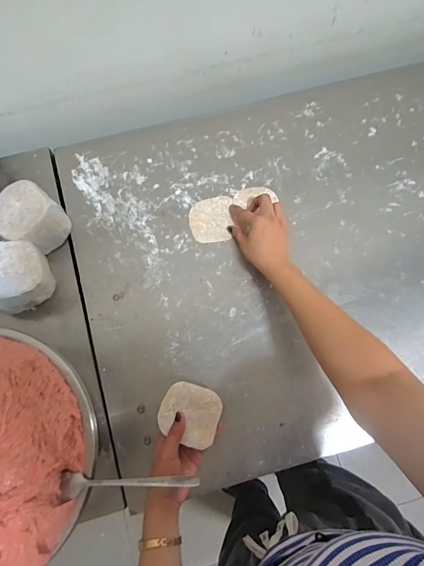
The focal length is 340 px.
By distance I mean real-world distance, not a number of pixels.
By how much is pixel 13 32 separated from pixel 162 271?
0.375 meters

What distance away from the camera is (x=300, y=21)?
0.580 metres

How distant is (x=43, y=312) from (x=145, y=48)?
44.3 cm

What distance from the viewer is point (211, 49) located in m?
0.590

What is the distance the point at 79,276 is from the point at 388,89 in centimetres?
64.6

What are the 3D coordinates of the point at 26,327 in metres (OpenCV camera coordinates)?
(-0.283, 0.073, 0.533)

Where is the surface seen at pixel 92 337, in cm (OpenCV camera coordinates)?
(-18.5, 8.8, 53.4)

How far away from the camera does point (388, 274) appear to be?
551 mm

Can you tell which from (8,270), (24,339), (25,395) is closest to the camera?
(25,395)

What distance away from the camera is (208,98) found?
646mm

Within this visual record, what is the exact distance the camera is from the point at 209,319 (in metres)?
0.541

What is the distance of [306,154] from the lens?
61.9 centimetres

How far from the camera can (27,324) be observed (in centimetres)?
53.7

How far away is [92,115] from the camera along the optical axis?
0.617 meters

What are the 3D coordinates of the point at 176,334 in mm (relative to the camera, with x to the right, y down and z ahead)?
(-54, 84, 535)

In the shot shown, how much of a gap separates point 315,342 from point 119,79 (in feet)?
1.706

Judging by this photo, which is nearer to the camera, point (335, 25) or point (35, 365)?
point (35, 365)

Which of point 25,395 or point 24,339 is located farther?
point 24,339

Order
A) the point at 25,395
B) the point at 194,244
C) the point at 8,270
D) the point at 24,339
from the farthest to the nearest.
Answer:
the point at 194,244 → the point at 8,270 → the point at 24,339 → the point at 25,395

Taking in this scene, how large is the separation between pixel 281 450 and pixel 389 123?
59.3 cm

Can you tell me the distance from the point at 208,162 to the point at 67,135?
0.251 meters

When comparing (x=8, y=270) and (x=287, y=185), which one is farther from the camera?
(x=287, y=185)

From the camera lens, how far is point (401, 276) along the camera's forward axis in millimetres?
547
